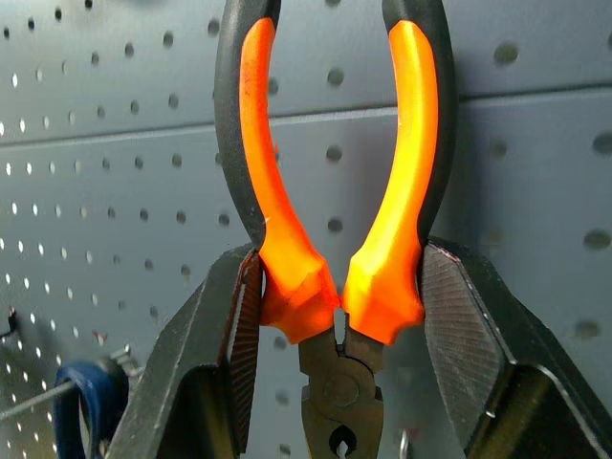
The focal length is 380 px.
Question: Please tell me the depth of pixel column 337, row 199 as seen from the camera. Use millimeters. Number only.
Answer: 140

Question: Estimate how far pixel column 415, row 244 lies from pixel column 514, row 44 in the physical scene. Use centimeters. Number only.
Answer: 6.8

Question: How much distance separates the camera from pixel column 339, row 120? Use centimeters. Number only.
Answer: 13.5

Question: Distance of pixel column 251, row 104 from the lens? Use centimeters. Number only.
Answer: 7.8

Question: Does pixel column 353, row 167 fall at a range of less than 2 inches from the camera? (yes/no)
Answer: No.

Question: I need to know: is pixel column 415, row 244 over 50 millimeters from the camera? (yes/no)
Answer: Yes.

